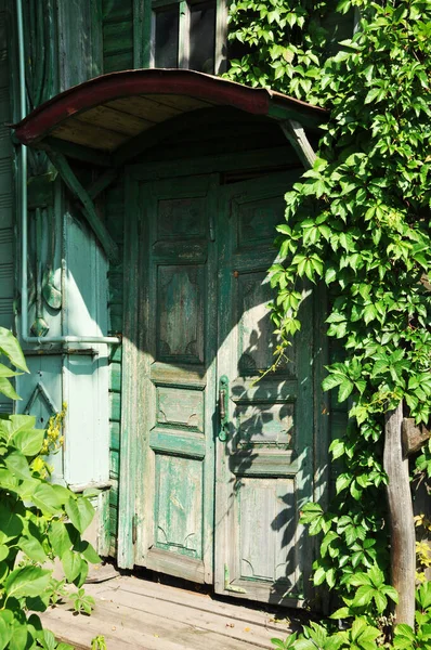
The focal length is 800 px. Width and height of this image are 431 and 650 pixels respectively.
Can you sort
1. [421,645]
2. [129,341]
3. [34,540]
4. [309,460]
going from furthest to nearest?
[129,341], [309,460], [421,645], [34,540]

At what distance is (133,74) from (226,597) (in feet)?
10.3

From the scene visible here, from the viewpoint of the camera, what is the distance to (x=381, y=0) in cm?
415

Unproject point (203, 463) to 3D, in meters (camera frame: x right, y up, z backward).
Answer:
(-0.08, -0.87, -5.02)

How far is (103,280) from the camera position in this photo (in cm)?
551

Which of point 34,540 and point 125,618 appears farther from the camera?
point 125,618

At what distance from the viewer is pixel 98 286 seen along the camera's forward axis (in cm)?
548

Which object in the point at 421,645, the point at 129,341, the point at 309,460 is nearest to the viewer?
the point at 421,645

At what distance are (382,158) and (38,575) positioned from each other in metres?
2.59

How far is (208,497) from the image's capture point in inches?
196

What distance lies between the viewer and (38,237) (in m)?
5.57

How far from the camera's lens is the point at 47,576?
2586 millimetres

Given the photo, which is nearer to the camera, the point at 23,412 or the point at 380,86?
the point at 380,86

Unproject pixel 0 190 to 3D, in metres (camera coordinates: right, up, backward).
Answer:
(-1.62, 1.01, -6.01)

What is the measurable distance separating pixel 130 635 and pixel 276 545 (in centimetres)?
97

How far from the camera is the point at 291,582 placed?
461cm

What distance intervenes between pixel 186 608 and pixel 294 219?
2400 millimetres

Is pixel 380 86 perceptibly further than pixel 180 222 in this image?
No

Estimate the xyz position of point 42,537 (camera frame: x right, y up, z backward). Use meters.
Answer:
(-0.61, -0.75, -2.83)

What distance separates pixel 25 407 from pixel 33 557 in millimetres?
3088

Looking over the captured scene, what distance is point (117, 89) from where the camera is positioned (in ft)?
14.5

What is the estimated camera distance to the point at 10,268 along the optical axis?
596 centimetres

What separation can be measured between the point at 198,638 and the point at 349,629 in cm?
89
